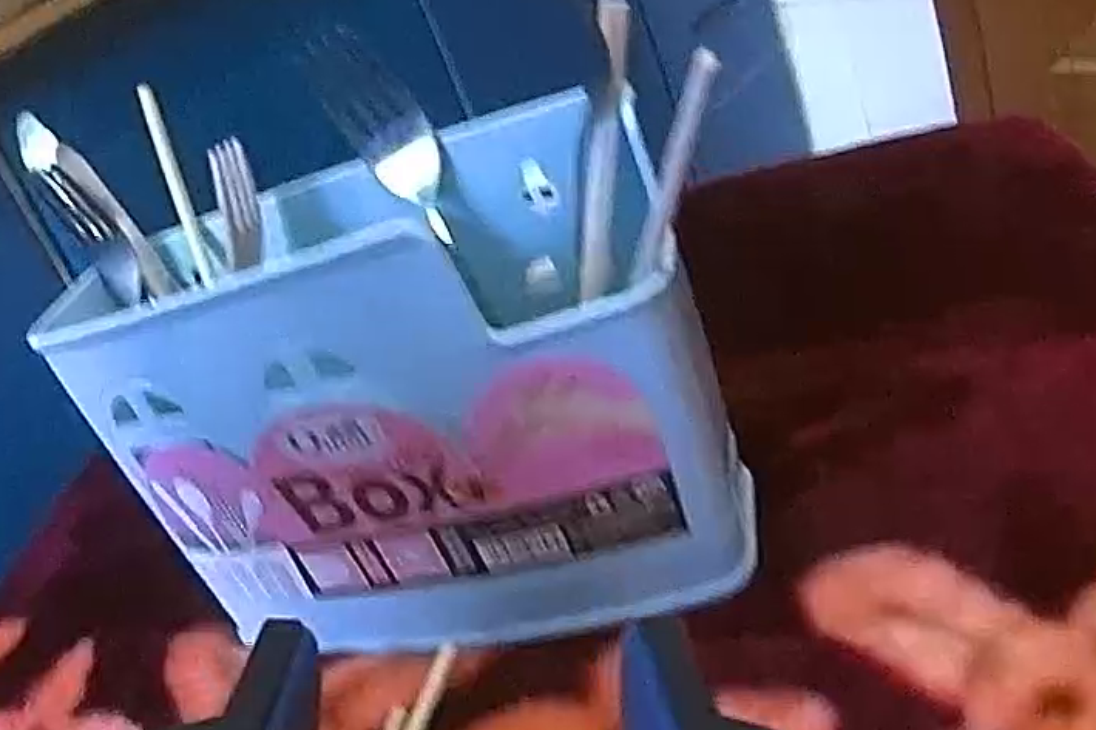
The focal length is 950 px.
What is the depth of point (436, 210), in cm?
28.4
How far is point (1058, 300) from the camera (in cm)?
31.5
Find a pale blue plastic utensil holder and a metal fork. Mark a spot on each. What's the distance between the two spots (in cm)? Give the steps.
Pale blue plastic utensil holder: pixel (388, 451), depth ≈ 26.0 cm
Metal fork: pixel (380, 116), depth ≈ 27.5 cm
Offset across the image ≈ 9.9 cm
Depth offset = 27.5 − 26.0 = 1.5 cm
Straight-line distance = √(offset across the image² + depth offset²) = √(9.9² + 1.5²) = 10.0 cm
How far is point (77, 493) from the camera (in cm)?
50.8
